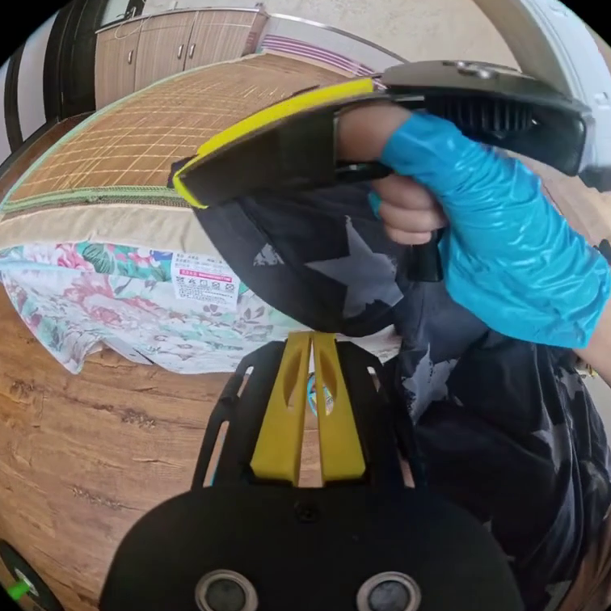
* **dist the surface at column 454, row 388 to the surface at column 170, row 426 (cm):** 98.6
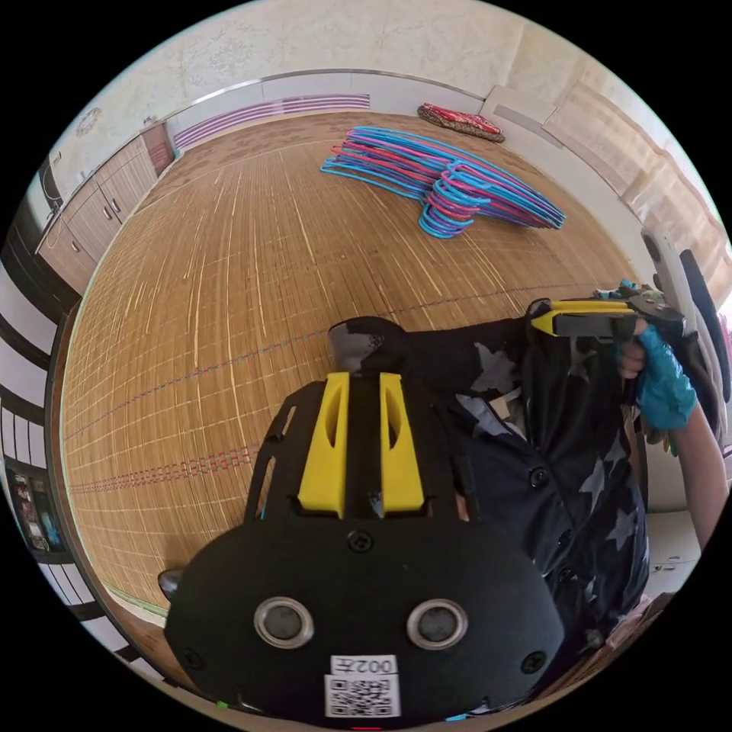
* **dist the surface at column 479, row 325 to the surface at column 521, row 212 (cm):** 44.3
